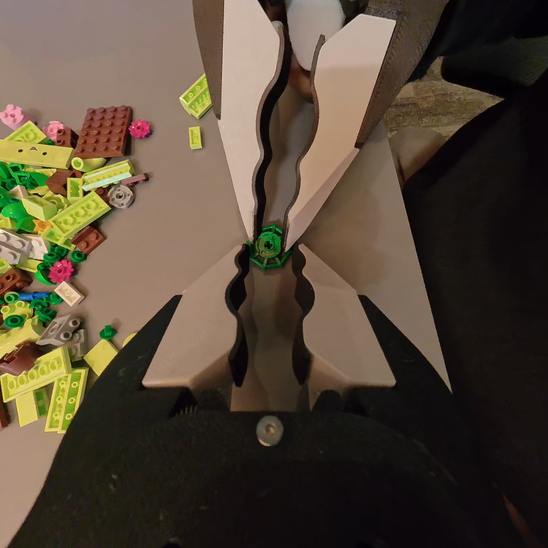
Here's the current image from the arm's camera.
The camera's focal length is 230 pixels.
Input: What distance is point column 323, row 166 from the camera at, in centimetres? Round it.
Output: 11 cm
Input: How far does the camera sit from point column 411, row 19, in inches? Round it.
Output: 3 in
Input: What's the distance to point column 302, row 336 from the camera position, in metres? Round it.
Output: 0.08 m
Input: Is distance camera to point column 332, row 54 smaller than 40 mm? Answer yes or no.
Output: no
